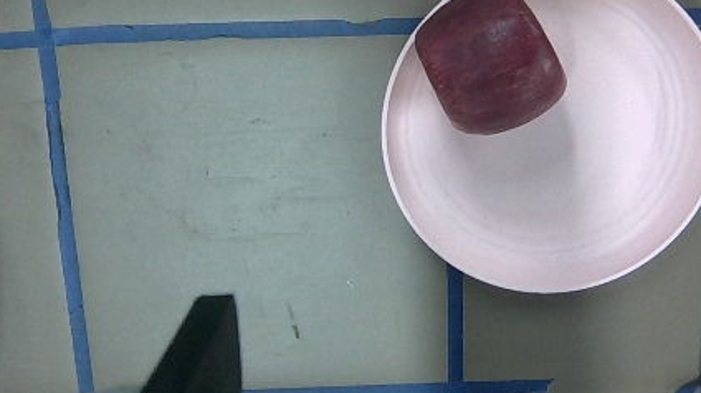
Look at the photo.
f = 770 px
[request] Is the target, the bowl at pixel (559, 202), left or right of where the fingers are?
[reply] Right.
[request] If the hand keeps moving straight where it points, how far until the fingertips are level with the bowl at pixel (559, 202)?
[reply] Around 30.6 centimeters.
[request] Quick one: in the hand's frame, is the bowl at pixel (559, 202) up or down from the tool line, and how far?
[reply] 7.3 centimeters down.
